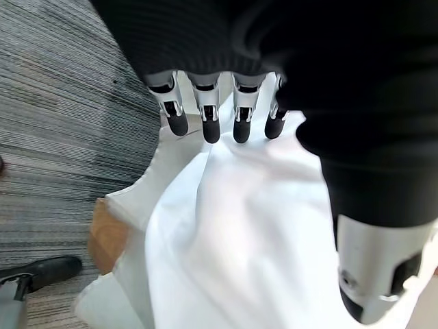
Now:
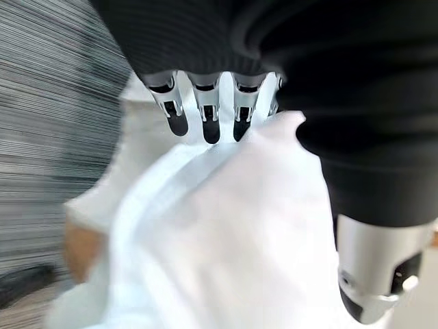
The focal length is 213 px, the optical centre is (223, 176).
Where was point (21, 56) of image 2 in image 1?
[63, 65]
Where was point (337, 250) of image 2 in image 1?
on the gripper
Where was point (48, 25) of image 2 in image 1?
[91, 41]
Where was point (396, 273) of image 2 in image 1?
on the gripper
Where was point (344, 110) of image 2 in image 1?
on the gripper
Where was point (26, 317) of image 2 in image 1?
[48, 305]
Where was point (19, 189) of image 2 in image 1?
[54, 187]
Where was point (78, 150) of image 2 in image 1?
[108, 154]
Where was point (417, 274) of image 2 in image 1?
on the gripper
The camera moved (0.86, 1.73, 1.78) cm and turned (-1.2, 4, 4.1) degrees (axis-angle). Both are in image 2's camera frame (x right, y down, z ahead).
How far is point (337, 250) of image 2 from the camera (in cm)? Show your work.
In image 1: it moves with the camera, so can't triangulate
Depth by eye ≈ 7.6 cm
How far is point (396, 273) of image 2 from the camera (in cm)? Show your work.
In image 1: it moves with the camera, so can't triangulate
Depth by eye ≈ 6.2 cm
